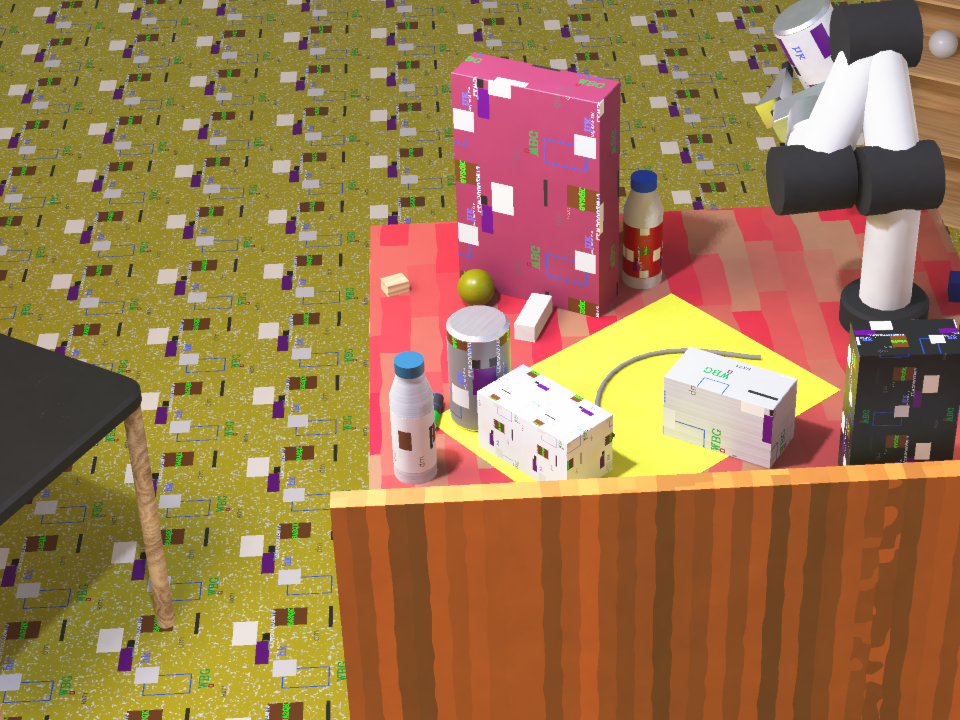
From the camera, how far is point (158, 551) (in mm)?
3100

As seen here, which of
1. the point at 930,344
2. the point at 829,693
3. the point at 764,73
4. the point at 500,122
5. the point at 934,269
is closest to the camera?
the point at 829,693

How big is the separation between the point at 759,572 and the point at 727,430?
460mm

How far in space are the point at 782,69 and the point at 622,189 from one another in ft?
6.134

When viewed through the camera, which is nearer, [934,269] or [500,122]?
[500,122]

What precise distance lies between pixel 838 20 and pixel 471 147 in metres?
0.423

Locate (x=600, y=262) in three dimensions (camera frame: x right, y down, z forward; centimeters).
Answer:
(13.5, -10.9, 224.9)

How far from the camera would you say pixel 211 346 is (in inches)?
150.81

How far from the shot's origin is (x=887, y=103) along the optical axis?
2139mm

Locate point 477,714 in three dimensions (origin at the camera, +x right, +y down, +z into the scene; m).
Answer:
(-0.002, 0.297, 1.686)

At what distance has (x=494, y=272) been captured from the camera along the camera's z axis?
7.626ft

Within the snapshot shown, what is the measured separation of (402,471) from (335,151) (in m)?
2.470

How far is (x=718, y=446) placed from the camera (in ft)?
6.805

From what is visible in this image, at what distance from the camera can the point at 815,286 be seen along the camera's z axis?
7.644 feet

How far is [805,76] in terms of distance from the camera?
94.06 inches

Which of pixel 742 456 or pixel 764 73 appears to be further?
pixel 764 73

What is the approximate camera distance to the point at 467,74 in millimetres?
2195
